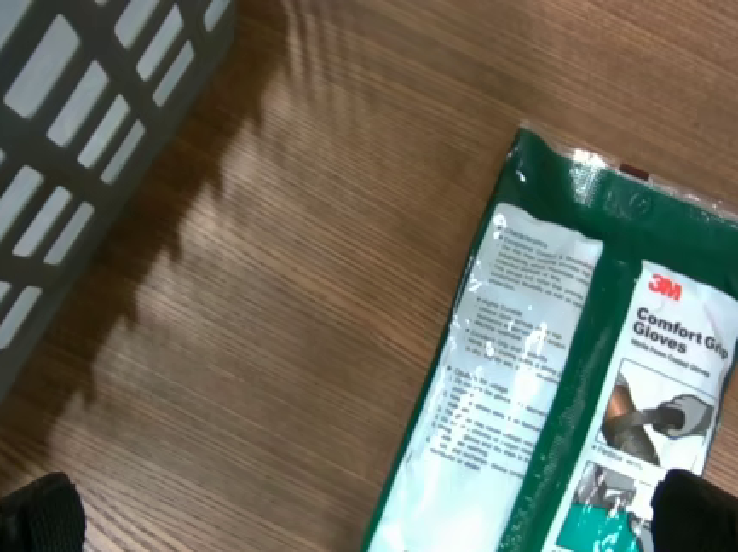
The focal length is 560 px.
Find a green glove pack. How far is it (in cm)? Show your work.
Position in the image: (599, 324)
Edges: (430, 368), (703, 465)
Apparent size = √((703 - 430)² + (465 - 368)²) = 290 px
Physical size ≈ 13.0 cm
Depth = focal length · physical size / apparent size = 560 · 13.0 / 290 = 25.1 cm
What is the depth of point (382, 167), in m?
0.265
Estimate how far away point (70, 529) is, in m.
0.090
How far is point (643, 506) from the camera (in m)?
0.091
